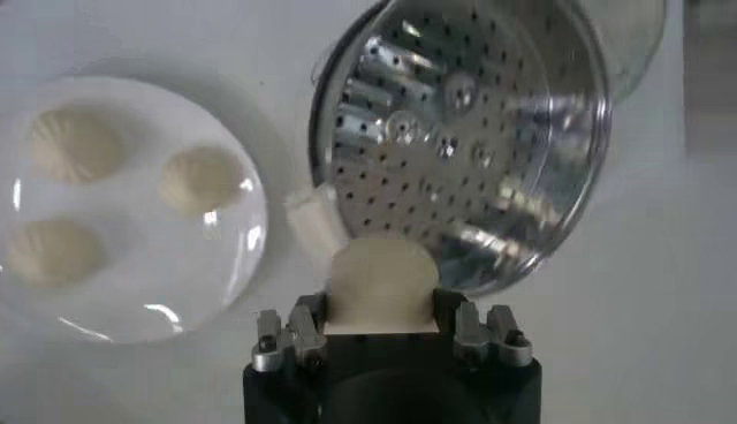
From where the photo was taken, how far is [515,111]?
427mm

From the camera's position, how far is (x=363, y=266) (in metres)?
0.234

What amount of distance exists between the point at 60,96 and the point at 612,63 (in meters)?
0.766

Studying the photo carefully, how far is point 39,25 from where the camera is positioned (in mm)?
380

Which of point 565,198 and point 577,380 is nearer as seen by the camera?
point 565,198

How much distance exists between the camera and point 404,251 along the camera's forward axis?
0.237 m

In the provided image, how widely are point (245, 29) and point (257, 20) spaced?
0.058ft

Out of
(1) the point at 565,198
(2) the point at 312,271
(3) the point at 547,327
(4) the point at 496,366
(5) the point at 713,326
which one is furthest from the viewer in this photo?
(5) the point at 713,326

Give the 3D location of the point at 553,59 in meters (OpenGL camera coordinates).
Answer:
(0.191, 0.167, -0.395)

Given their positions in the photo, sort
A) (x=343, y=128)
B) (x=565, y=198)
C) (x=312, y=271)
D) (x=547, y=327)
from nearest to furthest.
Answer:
(x=343, y=128) → (x=565, y=198) → (x=312, y=271) → (x=547, y=327)

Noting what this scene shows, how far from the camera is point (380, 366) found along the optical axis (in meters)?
0.151

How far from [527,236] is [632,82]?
0.437m

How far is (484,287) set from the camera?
15.50 inches

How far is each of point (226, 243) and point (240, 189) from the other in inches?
3.02

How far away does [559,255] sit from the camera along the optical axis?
720 millimetres

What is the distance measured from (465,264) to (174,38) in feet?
1.355

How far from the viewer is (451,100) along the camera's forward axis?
397 mm

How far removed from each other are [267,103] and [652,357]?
3.456 ft

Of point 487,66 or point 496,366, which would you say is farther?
point 487,66

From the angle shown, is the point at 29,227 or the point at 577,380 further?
the point at 577,380

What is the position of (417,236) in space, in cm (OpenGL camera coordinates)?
(5.3, -2.0, -43.2)

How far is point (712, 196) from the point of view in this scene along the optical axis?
0.822 metres

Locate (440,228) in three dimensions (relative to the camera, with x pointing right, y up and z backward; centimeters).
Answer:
(8.0, -1.1, -43.9)
